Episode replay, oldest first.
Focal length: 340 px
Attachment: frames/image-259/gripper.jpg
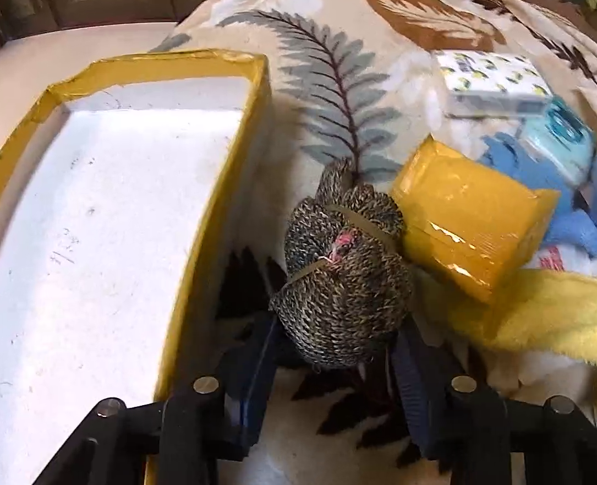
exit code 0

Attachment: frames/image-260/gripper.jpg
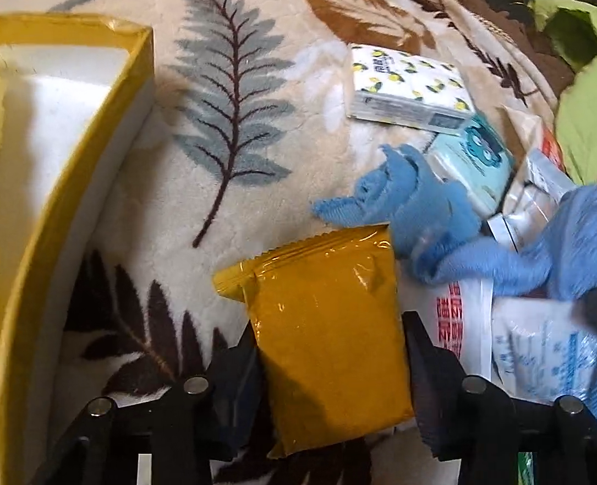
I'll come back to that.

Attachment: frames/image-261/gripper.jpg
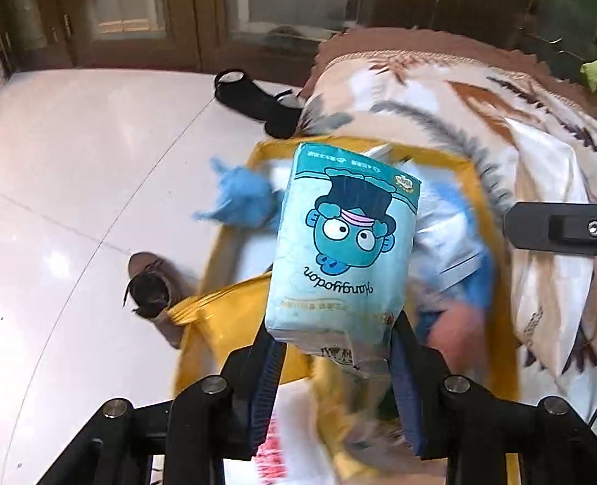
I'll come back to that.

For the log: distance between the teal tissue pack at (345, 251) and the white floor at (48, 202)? Approximately 107.1 centimeters.
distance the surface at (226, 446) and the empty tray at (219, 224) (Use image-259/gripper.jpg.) Approximately 7.7 centimeters.
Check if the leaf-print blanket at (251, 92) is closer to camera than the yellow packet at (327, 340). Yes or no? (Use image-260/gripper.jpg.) No.
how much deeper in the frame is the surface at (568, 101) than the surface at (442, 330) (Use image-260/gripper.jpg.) Approximately 13.3 centimeters.
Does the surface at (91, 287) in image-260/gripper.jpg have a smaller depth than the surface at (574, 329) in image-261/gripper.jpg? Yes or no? No.
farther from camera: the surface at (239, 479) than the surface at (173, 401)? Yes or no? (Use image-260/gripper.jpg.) Yes.
